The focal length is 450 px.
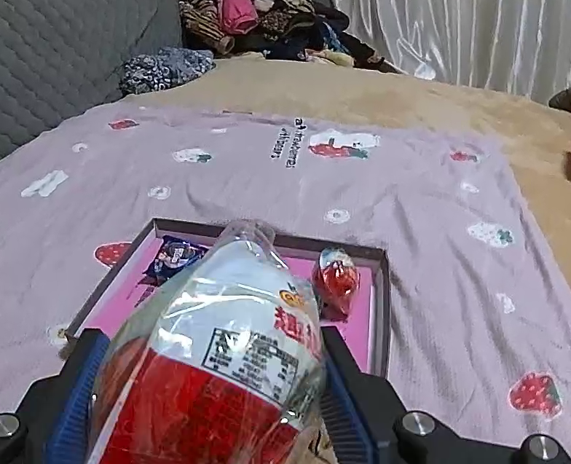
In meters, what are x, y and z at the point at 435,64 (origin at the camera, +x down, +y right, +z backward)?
(-0.926, 0.874, -2.312)

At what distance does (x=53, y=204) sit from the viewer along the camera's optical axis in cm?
62.7

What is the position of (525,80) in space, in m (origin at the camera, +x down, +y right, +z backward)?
(-0.910, 1.533, -2.393)

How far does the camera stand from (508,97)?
57.89 inches

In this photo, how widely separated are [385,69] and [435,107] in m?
1.112

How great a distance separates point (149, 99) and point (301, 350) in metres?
1.235

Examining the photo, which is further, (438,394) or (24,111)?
(24,111)

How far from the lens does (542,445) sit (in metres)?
0.065

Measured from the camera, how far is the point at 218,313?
0.082 meters

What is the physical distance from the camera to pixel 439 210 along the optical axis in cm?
66.7

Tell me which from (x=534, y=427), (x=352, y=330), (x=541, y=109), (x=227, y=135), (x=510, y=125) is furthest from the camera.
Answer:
(x=541, y=109)

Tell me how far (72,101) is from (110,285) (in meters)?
0.809

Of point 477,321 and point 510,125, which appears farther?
point 510,125

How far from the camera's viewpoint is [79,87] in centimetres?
108.8

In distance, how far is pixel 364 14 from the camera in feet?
7.519

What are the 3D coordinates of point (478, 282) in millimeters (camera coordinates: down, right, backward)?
(64, 246, -526)

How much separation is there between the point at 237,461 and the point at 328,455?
0.762ft

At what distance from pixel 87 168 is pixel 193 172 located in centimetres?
19.3

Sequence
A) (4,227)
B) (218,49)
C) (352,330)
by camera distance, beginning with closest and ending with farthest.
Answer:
(352,330) → (4,227) → (218,49)

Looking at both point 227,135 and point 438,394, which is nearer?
point 438,394

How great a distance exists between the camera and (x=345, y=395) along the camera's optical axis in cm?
8.4

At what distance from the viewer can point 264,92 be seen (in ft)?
4.132

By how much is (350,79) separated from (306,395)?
59.29 inches
